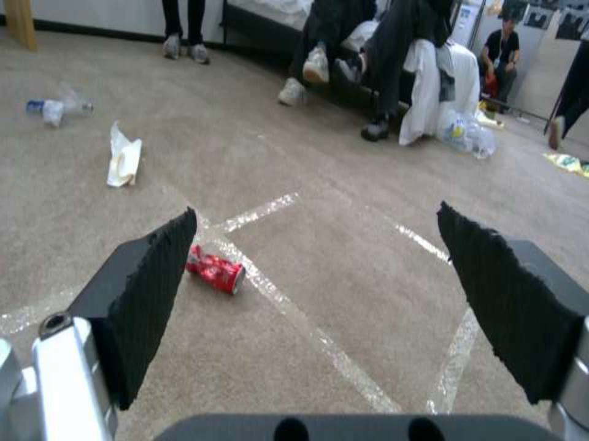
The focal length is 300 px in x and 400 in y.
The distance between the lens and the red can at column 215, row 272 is 0.66 m.
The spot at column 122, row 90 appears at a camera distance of 1.49 m.
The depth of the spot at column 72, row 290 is 0.60 m.
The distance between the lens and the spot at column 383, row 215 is 1.15 m.
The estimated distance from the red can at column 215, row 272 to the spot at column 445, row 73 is 1.96 m.
